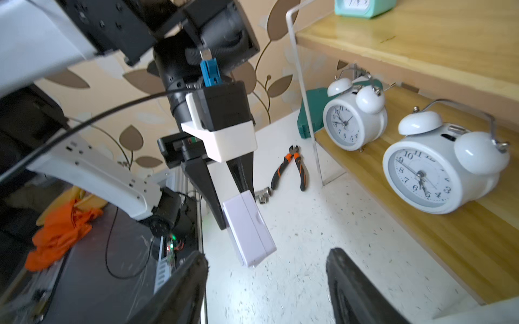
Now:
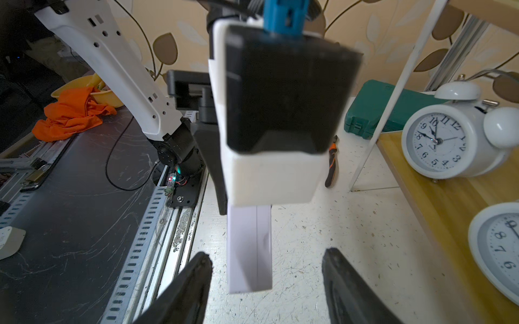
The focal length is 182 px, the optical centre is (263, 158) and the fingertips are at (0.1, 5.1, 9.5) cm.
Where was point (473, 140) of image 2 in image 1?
[357, 115]
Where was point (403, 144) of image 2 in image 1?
[329, 134]
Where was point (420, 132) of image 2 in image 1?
[334, 122]
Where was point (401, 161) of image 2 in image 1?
[334, 147]
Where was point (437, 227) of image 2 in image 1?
[371, 183]
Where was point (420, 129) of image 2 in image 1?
[333, 119]
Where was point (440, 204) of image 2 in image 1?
[369, 166]
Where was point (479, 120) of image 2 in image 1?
[354, 101]
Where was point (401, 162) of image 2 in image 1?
[334, 147]
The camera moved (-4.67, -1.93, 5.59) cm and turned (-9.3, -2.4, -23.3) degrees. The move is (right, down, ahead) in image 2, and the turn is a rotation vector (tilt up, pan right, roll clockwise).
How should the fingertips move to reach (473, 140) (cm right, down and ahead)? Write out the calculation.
In image 1: (357, 115)
Lens distortion: small
Without the rotation = (357, 115) rotated by (9.3, 2.4, 23.3) degrees = (386, 128)
Disparity in x = 386 - 473 = -87 px
Pixels from centre = 386 - 263 = 123 px
Depth = (focal length * move right - pixels from centre * move ahead) / disparity = (182 * (-4.67) - 123 * 5.59) / (-87) = (-849.94 - 687.57) / (-87) = -1537.51 / (-87) = 17.7 cm
Right of the camera ~ 20.5 cm
Down from the camera ~ -1.6 cm
Offset = (right, down, depth) - fingertips = (20.5, -1.6, 17.7) - (0.1, 5.1, 9.5) = (20.4, -6.7, 8.2) cm
Between the fingers? no
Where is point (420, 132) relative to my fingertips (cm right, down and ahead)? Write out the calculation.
In image 1: (334, 122)
Lens distortion: small
Without the rotation = (334, 122) rotated by (9.3, 2.4, 23.3) degrees = (360, 125)
Disparity in x = 360 - 420 = -60 px
Pixels from centre = 360 - 263 = 97 px
Depth = (focal length * move right - pixels from centre * move ahead) / disparity = (182 * (-4.67) - 97 * 5.59) / (-60) = (-849.94 - 542.23) / (-60) = -1392.17 / (-60) = 23.2 cm
Right of the camera ~ 20.0 cm
Down from the camera ~ -3.1 cm
Offset = (right, down, depth) - fingertips = (20.0, -3.1, 23.2) - (0.1, 5.1, 9.5) = (19.9, -8.2, 13.7) cm
Between the fingers? no
